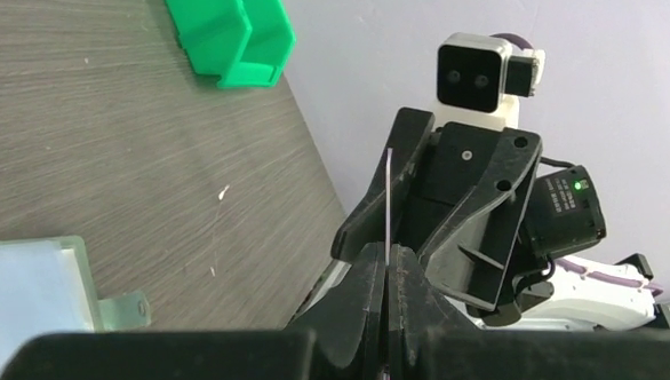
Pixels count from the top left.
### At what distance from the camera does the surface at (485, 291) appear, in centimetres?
The camera is 24.9 centimetres from the surface at (485, 291).

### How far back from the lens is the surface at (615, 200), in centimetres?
About 70.1 centimetres from the camera.

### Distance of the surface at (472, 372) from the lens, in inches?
Somewhere near 1.4 inches.

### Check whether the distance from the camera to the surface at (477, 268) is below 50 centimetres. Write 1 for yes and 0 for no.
1

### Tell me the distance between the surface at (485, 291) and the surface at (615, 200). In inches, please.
Around 22.5 inches.

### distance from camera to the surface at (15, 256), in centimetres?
It's roughly 28.3 centimetres from the lens.

